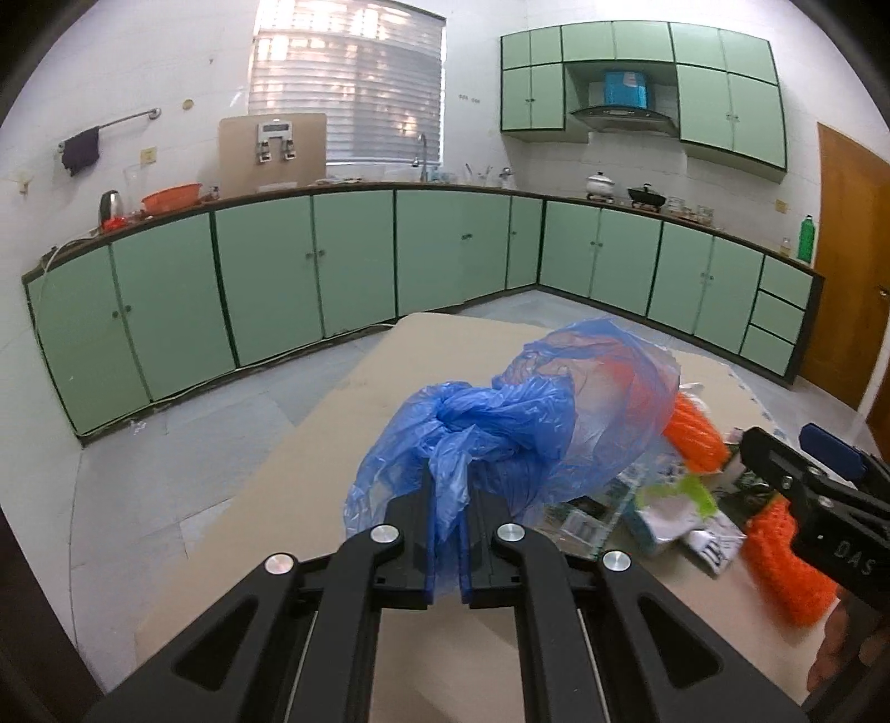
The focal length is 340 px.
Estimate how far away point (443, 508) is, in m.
0.091
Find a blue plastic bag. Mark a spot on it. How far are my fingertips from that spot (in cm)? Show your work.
Where the fingertips would meet: at (445, 467), depth ≈ 13.1 cm
Blue plastic bag: at (585, 397), depth ≈ 12.1 cm
Ahead = object depth − fingertip depth = 12.1 − 13.1 = -1.0 cm
Right of the fingertips ≈ 5.3 cm
Down from the fingertips ≈ -2.7 cm
Total distance = √(ahead² + right² + down²) = √((-1.0)² + 5.3² + (-2.7)²) = 6.0 cm
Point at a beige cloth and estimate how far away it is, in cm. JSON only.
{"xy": [446, 661], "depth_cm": 12.8}
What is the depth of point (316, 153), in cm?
129.1
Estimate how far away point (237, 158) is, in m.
1.050
